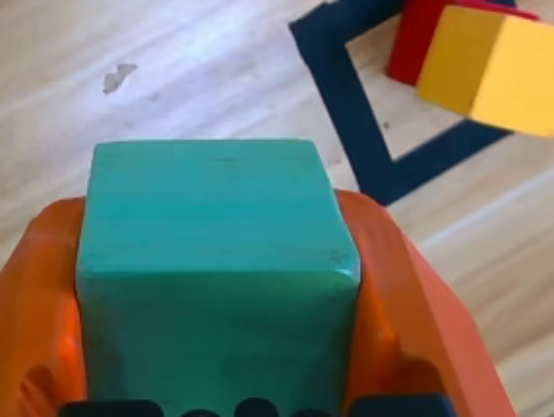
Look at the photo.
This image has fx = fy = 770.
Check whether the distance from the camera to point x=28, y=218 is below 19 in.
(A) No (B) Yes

(B) Yes

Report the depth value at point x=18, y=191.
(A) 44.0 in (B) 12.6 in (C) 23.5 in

(B) 12.6 in

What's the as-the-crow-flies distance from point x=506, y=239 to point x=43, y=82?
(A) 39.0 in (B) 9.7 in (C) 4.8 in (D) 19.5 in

(B) 9.7 in

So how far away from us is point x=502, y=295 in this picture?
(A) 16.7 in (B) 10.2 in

(A) 16.7 in

